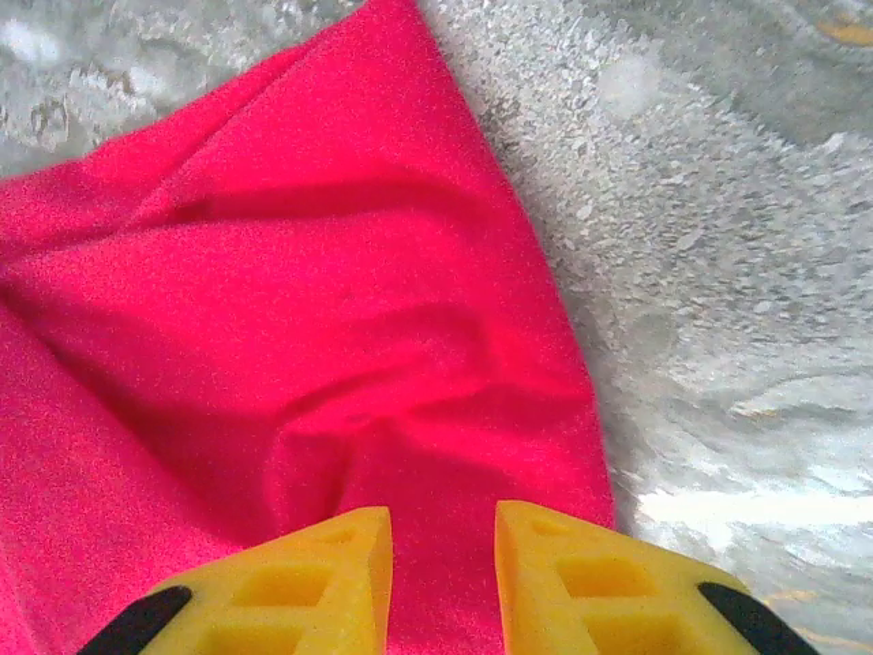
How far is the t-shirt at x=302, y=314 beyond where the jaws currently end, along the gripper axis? Roughly 2.2 inches
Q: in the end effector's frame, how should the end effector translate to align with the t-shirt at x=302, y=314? 1.4 inches to the left and 0.7 inches up
